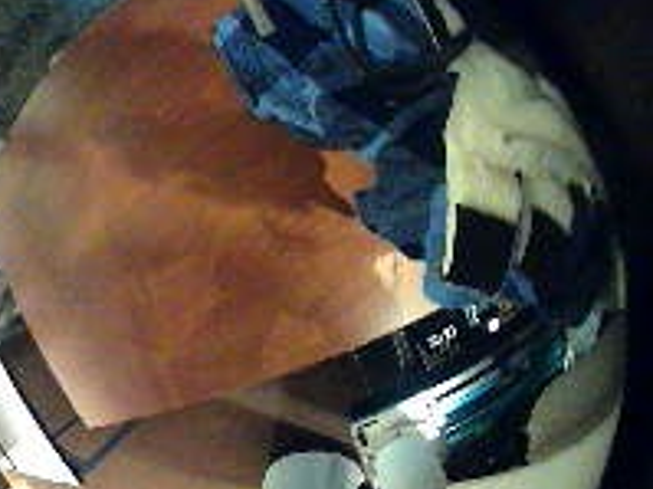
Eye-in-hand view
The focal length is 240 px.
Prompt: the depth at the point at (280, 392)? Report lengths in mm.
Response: 971 mm

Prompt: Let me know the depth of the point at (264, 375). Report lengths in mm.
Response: 253 mm

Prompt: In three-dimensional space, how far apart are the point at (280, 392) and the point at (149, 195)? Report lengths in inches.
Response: 40.2 in

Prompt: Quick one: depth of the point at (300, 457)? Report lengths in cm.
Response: 86.7 cm

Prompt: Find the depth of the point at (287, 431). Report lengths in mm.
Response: 978 mm

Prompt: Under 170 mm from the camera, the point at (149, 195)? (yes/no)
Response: No

